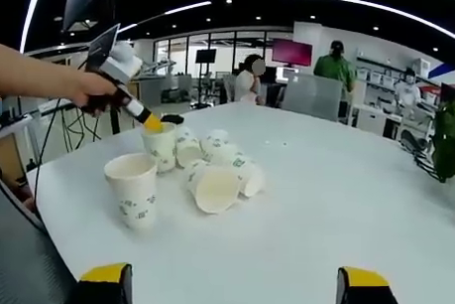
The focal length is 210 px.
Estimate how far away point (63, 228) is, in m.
0.237
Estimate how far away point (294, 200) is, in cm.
36.1
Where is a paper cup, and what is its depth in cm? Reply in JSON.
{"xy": [213, 185], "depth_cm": 30.5}
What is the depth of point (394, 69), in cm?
348.0
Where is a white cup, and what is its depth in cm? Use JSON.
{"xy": [131, 178], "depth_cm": 22.8}
